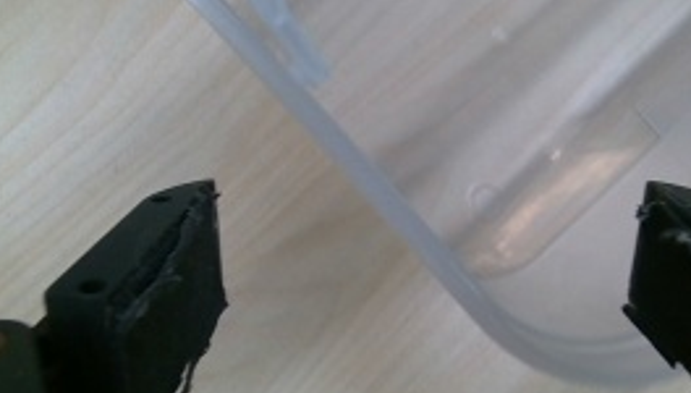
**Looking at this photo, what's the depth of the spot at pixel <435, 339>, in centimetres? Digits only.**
20.1

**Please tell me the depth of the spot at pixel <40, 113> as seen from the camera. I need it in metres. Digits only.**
0.202

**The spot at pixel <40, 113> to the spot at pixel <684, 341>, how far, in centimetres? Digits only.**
20.4

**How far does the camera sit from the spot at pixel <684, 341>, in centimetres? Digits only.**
8.1

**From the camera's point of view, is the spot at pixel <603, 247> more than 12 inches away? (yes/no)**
No

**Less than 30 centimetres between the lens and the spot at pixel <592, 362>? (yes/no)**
Yes

